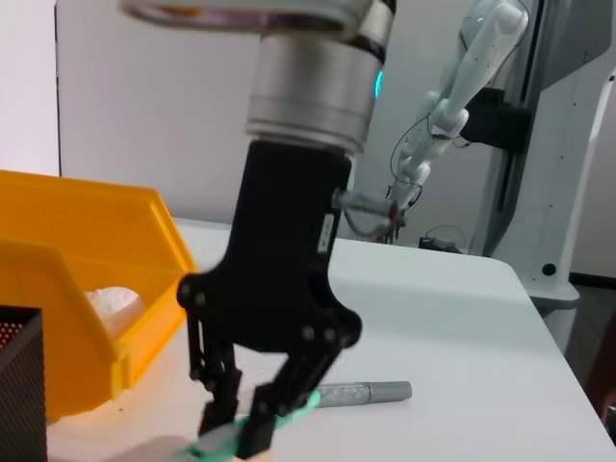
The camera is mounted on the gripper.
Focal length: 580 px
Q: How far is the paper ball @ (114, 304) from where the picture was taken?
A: Around 41.9 cm.
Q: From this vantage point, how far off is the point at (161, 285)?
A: Around 44.7 cm.
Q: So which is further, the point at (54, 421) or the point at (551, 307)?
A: The point at (551, 307).
